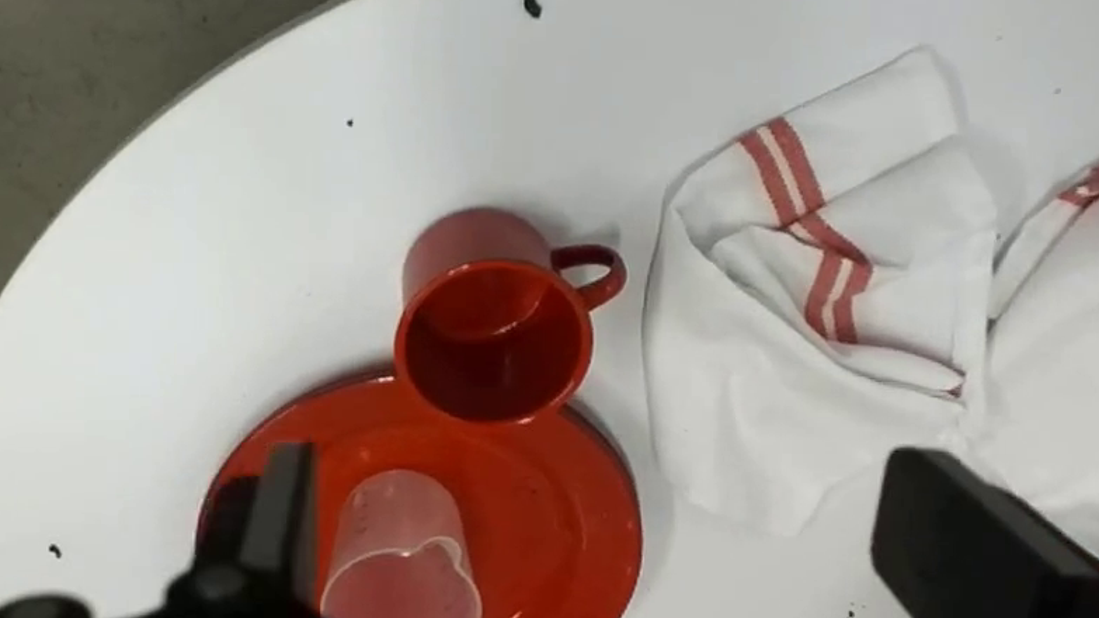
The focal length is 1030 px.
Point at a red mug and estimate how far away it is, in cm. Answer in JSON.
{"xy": [482, 250], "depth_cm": 48.0}
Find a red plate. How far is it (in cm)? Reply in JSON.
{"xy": [567, 531], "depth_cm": 62.0}
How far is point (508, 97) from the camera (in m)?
0.503
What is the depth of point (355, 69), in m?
0.498
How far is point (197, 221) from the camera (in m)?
0.537
